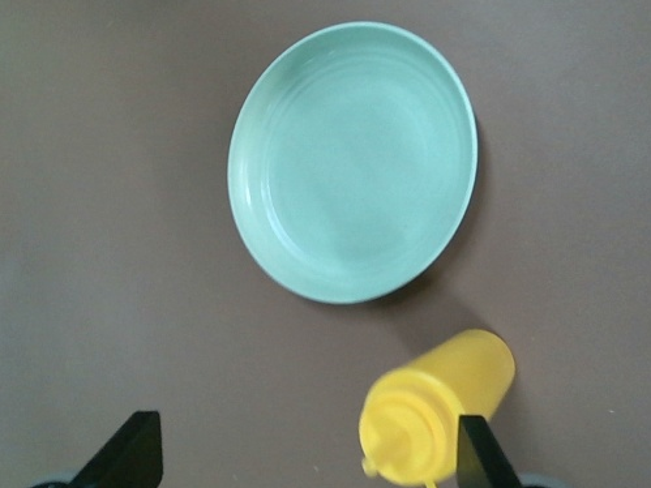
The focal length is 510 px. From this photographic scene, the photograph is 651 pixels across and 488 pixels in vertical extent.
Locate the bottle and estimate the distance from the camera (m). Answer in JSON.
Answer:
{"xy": [439, 416], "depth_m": 0.199}

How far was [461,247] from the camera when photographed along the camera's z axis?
34.1 cm

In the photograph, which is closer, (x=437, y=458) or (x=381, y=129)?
(x=437, y=458)

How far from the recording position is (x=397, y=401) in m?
0.205

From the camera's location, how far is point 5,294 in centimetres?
60.3

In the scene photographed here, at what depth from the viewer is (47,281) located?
1.856 feet

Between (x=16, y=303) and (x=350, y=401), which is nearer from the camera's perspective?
(x=350, y=401)

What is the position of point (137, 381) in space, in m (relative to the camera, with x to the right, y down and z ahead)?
(-0.181, 0.133, 0.495)

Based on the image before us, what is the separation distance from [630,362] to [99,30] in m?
0.562

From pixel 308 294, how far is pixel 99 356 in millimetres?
276

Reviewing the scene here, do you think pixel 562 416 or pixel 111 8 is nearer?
pixel 562 416

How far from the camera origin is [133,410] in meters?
0.497

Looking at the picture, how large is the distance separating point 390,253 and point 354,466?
0.164m

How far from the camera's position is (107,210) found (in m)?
0.520

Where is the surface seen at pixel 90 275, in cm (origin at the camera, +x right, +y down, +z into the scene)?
(-24.2, 3.3, 53.1)

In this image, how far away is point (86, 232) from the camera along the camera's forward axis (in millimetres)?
535

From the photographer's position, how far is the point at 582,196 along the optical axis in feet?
0.998

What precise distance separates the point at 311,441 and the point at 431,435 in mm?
223
